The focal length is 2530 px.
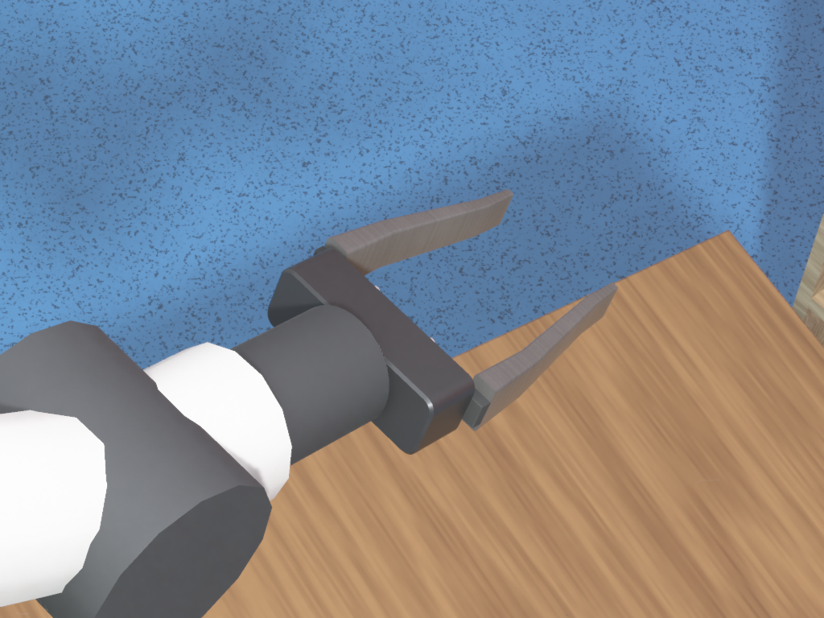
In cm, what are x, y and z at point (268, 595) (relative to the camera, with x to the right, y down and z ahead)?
(-8.0, 15.9, 140.5)

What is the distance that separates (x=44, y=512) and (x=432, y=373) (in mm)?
212

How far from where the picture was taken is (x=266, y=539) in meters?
1.425

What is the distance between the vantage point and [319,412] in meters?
1.003

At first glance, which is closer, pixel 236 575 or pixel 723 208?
pixel 236 575

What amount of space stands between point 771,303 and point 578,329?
0.458 metres

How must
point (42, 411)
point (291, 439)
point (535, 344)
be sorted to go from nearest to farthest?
1. point (42, 411)
2. point (291, 439)
3. point (535, 344)

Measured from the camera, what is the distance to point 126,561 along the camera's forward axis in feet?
2.948

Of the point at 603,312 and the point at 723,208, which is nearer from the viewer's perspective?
the point at 603,312

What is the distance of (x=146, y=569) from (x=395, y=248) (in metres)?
0.249

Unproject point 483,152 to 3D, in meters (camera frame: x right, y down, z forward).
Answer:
(0.072, -0.159, 2.561)

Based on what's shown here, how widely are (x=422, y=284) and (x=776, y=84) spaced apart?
1.521 ft

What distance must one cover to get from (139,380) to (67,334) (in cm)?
3.2

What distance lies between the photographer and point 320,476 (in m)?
1.451

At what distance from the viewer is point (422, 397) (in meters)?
1.026

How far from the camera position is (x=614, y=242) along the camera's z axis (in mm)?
2506

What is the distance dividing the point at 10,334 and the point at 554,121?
0.602 meters

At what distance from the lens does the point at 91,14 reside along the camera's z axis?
2.632 meters

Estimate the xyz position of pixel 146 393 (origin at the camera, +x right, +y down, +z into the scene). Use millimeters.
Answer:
(-99, 32, 942)

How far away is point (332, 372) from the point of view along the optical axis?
100.9cm

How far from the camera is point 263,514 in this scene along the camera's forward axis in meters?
0.957

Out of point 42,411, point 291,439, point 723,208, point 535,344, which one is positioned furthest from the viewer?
point 723,208
